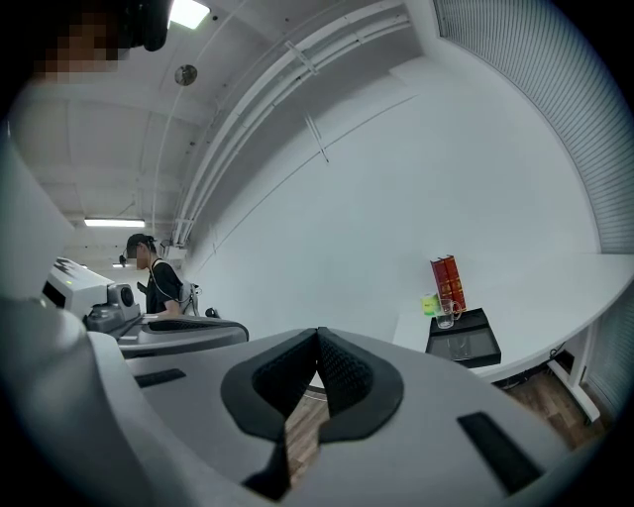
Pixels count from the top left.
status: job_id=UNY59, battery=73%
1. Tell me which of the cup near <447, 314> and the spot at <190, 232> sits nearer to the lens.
the cup near <447, 314>
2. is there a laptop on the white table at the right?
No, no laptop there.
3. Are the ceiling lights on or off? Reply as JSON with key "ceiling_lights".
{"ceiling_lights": "on"}
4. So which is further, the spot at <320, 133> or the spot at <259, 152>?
the spot at <259, 152>
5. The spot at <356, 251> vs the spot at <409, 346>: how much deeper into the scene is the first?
531 millimetres
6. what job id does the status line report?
The job id is UNY59.
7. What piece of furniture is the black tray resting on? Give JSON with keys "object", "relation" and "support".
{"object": "black tray", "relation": "on", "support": "white table"}
